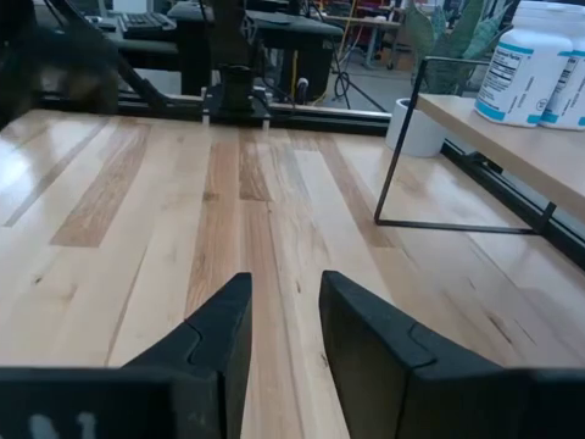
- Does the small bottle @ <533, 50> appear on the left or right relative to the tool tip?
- Right.
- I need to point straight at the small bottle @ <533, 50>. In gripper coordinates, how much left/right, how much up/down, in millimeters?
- Right by 192 millimetres, up by 75 millimetres.
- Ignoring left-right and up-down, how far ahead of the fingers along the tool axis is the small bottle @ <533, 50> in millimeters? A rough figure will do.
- 210 millimetres.
